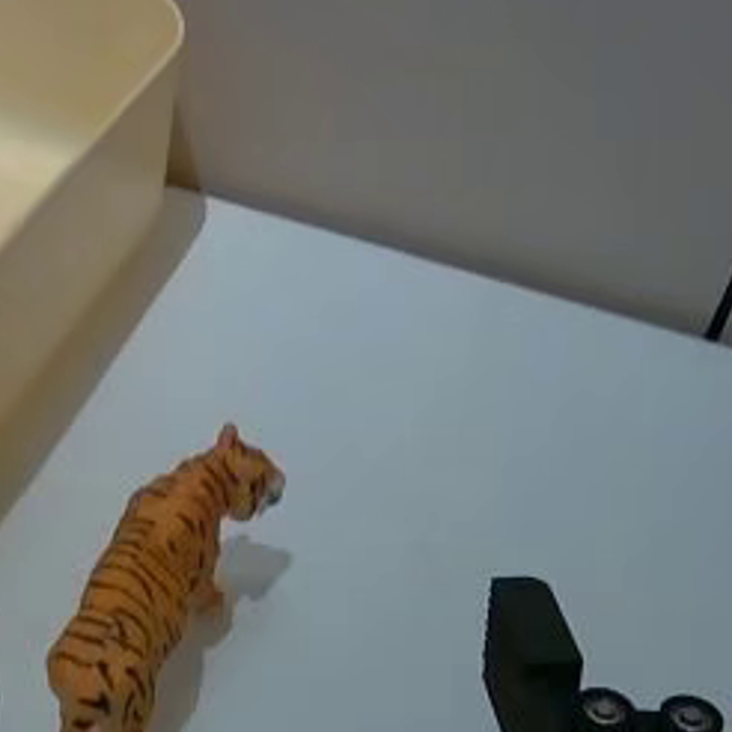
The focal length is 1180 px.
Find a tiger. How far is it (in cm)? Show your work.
Pixel: (141, 590)
Edge pixels: (61, 632), (156, 682)
Span in the image = √((156 − 61)² + (682 − 632)²) = 107 px
Real span ≈ 2.4 cm
Depth = focal length × real span ÷ span in the image = 1180 × 2.4 ÷ 107 = 26.5 cm
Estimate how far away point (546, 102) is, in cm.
38.0
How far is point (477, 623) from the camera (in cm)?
32.5
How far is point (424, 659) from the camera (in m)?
0.315
